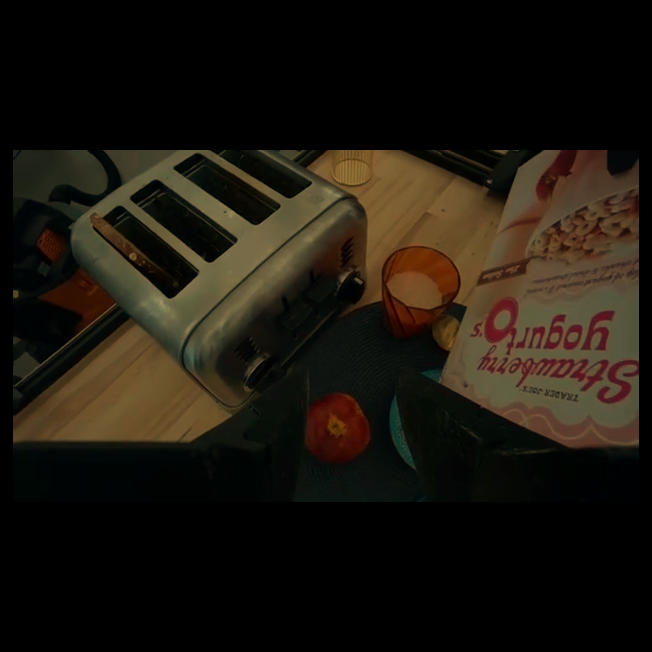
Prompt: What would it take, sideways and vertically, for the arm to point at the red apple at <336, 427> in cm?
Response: left: 0.1, then down: 15.3

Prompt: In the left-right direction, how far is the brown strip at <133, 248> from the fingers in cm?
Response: left: 19.7

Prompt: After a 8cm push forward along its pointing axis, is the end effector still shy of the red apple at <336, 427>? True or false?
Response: True

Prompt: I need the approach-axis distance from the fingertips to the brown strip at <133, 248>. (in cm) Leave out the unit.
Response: 21.2

